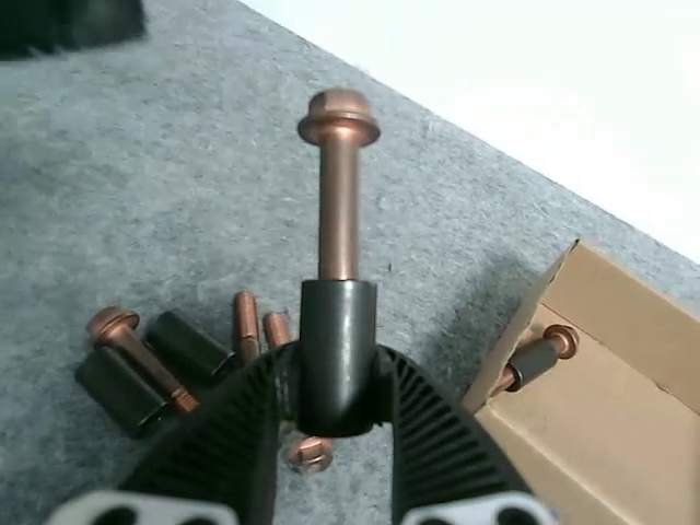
(1) Determine the physical width of the sleeve at (338, 323).
Solution: 17 mm
(2) Check the length of the sleeve at (338, 323).
Solution: 35 mm
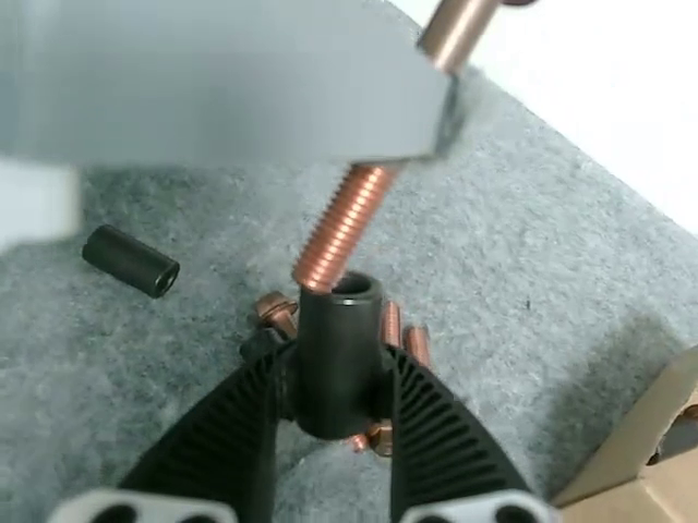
(3) Determine the physical width of the spare black sleeve at (132, 263).
Solution: 18 mm
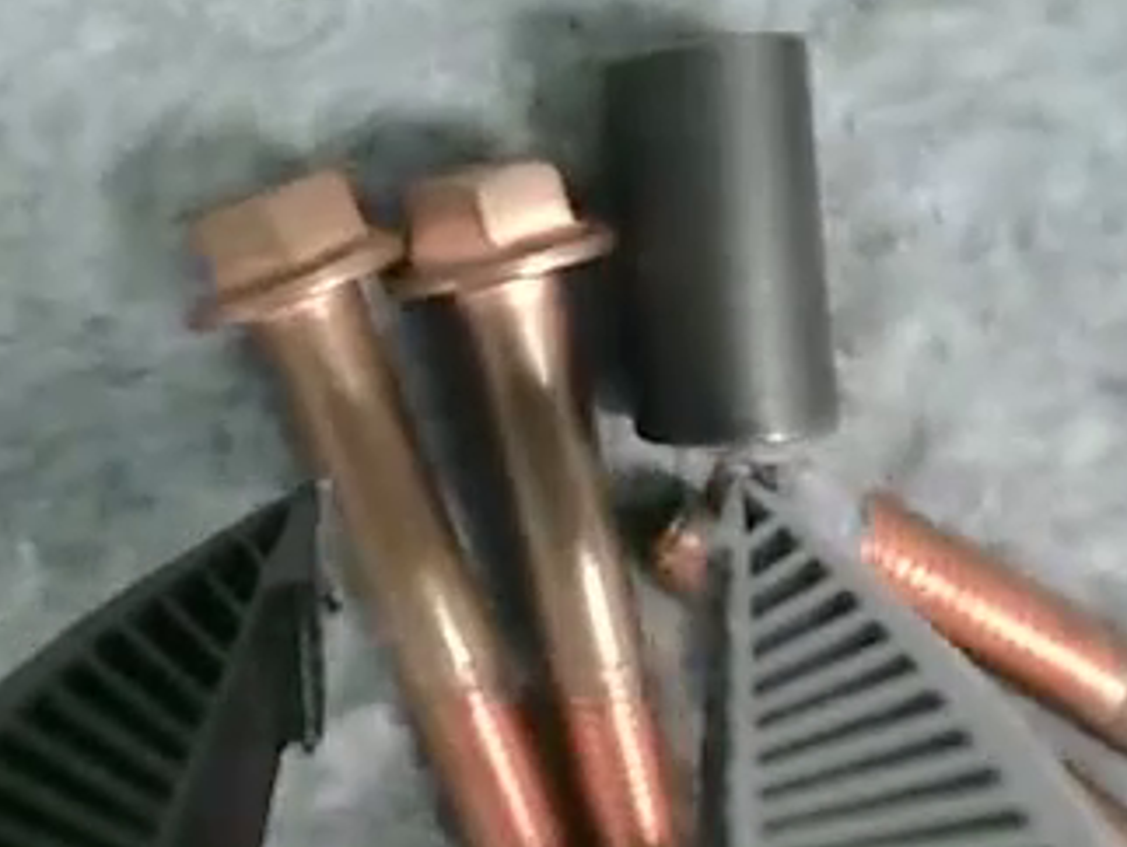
(4) Determine the physical width of the black sleeve at (712, 243).
Solution: 17 mm
